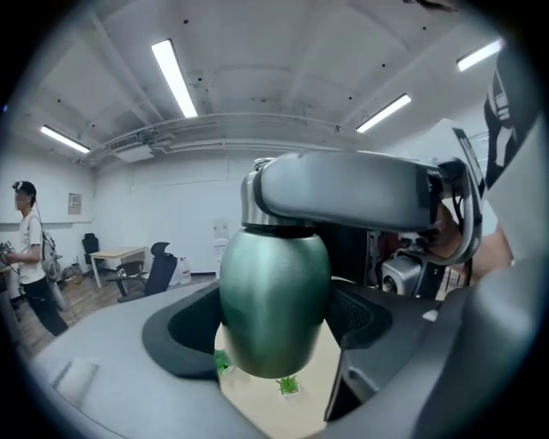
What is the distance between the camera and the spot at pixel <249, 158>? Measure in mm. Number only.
2896
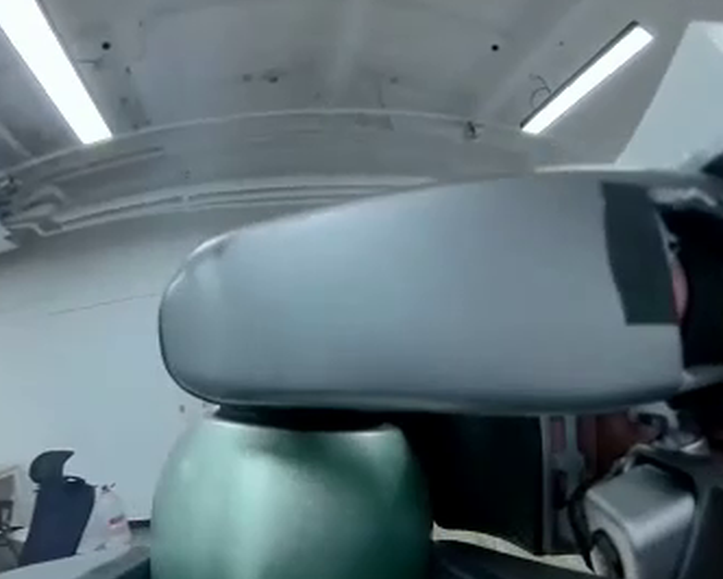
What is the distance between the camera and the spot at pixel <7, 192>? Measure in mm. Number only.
1896
